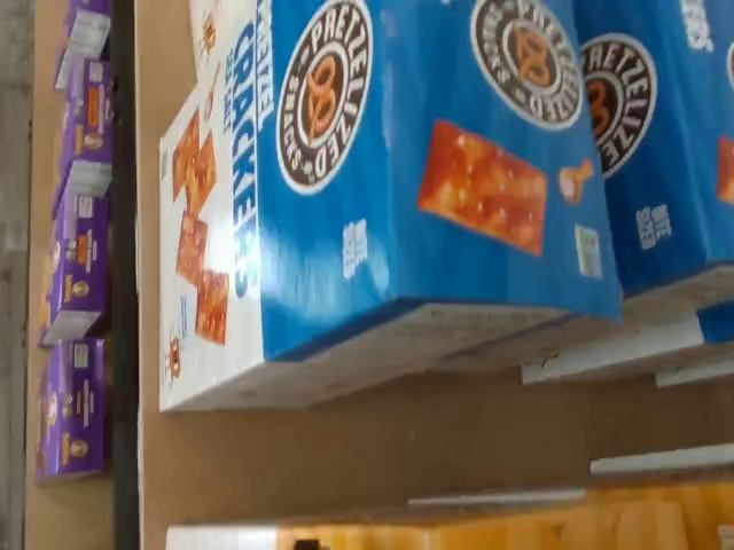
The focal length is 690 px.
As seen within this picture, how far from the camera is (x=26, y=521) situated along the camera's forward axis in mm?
850

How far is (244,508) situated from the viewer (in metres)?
0.330

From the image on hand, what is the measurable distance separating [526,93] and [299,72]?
0.236ft

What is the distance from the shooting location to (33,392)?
892 mm

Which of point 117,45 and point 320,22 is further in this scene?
point 117,45

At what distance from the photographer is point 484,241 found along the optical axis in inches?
6.30

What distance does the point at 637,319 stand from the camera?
11.81 inches

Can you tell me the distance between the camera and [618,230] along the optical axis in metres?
0.246

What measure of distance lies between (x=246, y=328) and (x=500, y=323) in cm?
8.8

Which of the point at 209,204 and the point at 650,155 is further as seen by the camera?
the point at 209,204

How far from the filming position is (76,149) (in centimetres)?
80.1

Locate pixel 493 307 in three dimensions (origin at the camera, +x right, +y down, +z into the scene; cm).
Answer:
(2.8, 0.5, 16.7)

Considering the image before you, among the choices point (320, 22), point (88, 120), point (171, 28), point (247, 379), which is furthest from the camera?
point (88, 120)

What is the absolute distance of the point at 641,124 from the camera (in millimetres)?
241

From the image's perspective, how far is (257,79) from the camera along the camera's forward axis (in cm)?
24.0

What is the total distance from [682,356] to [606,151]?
16.5 centimetres

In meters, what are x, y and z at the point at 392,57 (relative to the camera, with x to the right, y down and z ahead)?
(0.004, -0.056, 0.169)

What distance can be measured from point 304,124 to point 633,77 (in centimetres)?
12.2

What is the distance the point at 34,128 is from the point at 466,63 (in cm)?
98.1

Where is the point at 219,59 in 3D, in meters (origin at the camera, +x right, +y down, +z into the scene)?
(-0.064, -0.093, 0.283)

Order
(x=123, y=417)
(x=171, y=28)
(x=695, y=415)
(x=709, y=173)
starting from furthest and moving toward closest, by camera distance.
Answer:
(x=695, y=415)
(x=171, y=28)
(x=123, y=417)
(x=709, y=173)

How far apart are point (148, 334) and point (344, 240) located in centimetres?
19.1

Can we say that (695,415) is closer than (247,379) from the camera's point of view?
No
